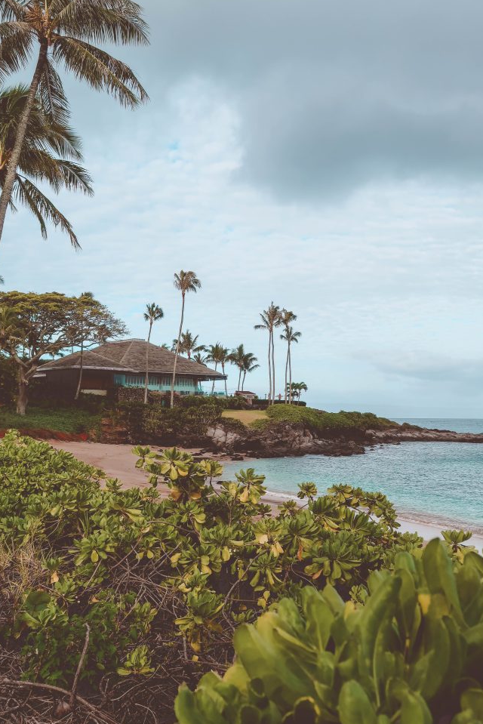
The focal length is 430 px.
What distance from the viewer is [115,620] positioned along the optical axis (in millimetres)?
2554

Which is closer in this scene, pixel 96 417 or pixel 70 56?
pixel 70 56

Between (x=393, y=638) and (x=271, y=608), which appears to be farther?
(x=271, y=608)

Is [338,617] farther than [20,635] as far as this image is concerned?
No

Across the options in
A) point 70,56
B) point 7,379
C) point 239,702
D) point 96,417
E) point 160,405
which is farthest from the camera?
point 160,405

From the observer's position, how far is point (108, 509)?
3180 mm

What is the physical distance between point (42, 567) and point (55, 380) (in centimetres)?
3865

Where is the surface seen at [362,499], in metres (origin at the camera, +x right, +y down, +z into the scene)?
(1.01, 1.15, 3.58)

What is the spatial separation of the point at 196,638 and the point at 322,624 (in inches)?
69.4

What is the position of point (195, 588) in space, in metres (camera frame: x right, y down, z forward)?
(-0.27, 1.30, 2.45)

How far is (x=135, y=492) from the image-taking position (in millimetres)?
3464

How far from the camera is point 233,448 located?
31953mm

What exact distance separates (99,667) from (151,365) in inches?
1466

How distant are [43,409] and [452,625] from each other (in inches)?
1289

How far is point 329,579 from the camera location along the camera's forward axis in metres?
2.56

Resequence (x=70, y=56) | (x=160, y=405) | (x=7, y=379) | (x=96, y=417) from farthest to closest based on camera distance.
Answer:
1. (x=160, y=405)
2. (x=96, y=417)
3. (x=7, y=379)
4. (x=70, y=56)

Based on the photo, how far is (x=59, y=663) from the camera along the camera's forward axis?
237 cm

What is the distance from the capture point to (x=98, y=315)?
29677 mm

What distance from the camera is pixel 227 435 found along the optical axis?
3230cm

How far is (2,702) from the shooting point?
2313 millimetres

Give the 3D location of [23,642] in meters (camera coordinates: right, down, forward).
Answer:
(-1.43, 1.83, 2.78)

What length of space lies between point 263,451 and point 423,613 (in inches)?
1257

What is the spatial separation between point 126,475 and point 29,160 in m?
11.7
